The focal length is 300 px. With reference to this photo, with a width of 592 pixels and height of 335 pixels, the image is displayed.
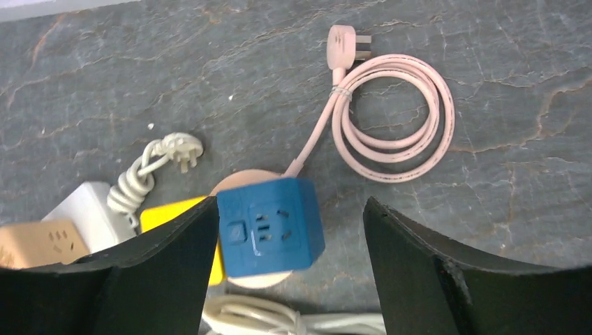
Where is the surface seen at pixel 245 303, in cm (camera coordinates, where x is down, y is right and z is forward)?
(11.8, -4.3, 26.3)

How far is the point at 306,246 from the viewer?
0.185m

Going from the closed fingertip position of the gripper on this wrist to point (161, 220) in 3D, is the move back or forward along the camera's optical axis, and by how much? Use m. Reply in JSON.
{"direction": "forward", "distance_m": 0.064}

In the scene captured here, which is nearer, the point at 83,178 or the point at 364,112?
the point at 364,112

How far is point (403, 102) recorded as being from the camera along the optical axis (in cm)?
26.3

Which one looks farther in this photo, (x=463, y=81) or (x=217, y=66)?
(x=217, y=66)

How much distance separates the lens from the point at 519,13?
245mm

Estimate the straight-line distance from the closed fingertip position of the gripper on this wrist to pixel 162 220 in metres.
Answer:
0.114

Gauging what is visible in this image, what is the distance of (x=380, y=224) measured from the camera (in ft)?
0.397

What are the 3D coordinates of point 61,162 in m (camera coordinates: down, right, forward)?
(-0.007, -0.278, 0.356)

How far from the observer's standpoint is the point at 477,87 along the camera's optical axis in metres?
0.249

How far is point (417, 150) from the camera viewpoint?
9.63 inches

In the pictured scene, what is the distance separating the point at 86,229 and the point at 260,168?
18.5 centimetres

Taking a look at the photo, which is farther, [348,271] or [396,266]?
[348,271]

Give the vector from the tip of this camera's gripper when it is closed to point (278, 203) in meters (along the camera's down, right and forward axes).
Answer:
(0.005, -0.008, 0.043)

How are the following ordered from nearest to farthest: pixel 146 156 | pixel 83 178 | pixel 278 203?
pixel 278 203
pixel 146 156
pixel 83 178

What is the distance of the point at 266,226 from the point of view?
0.193 metres

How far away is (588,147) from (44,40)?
0.580 m

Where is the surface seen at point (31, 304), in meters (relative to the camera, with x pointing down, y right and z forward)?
(0.021, -0.041, 0.047)

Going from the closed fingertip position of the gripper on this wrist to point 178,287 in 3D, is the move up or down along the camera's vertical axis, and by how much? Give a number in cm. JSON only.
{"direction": "down", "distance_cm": 2.1}

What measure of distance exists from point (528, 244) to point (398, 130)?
5.23 inches

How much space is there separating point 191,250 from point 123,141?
0.281 meters

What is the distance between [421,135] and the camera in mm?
249

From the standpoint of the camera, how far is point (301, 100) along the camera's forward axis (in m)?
0.286

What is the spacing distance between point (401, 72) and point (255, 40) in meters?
0.148

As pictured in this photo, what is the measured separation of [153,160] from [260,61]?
0.148 m

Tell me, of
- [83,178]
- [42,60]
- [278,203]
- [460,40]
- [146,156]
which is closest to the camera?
[278,203]
